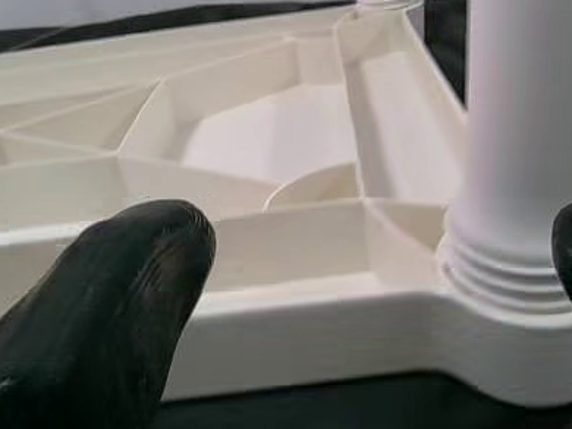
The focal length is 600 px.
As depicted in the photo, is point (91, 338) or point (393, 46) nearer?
point (91, 338)

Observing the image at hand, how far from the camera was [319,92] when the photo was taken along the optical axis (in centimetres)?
39.7

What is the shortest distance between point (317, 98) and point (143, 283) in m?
0.328

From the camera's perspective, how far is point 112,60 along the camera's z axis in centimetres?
39.7

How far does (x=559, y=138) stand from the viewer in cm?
14.0

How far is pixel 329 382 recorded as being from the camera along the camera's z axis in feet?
0.640

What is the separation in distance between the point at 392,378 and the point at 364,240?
0.044 m

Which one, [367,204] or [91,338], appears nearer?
[91,338]

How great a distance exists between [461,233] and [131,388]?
0.394 feet

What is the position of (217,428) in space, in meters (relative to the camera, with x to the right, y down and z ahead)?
(-0.020, 0.064, 0.187)

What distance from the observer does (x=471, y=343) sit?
0.570ft

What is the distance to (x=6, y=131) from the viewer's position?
0.323 metres

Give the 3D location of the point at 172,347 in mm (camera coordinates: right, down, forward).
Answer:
(-16, 18, 85)

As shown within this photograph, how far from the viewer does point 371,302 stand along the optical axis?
0.180 meters

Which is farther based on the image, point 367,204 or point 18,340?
point 367,204

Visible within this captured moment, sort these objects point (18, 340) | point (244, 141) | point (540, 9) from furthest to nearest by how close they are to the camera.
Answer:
point (244, 141)
point (540, 9)
point (18, 340)

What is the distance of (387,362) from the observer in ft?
0.625

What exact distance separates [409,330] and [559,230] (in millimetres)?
96

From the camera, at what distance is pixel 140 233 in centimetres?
8.2

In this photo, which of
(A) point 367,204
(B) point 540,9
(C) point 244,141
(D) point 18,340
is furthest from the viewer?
(C) point 244,141

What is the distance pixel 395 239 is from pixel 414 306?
0.022 meters

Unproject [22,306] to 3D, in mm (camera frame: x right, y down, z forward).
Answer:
(-28, 10, 68)
